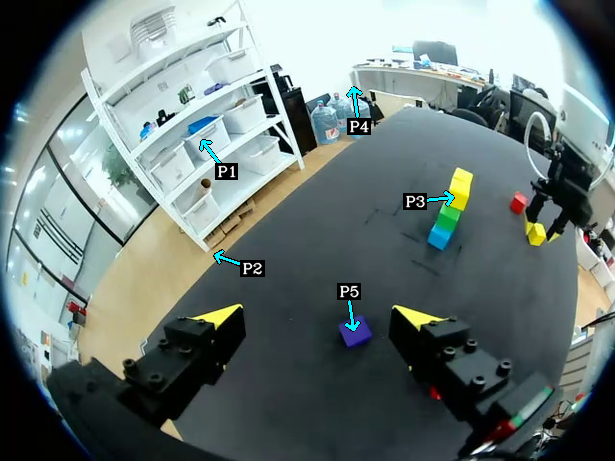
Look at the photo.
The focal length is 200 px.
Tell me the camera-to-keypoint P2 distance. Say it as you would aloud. One hundred forty-three centimetres.
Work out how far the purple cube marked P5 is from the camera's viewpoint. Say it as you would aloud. Twenty-one centimetres.
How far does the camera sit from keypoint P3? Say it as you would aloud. Twenty-three centimetres.
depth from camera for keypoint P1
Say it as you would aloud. One hundred eight centimetres.
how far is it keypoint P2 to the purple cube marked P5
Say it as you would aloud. One hundred forty-seven centimetres.
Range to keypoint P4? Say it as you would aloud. Two hundred thirty-eight centimetres.
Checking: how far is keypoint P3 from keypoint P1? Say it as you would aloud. One hundred thirty-eight centimetres.
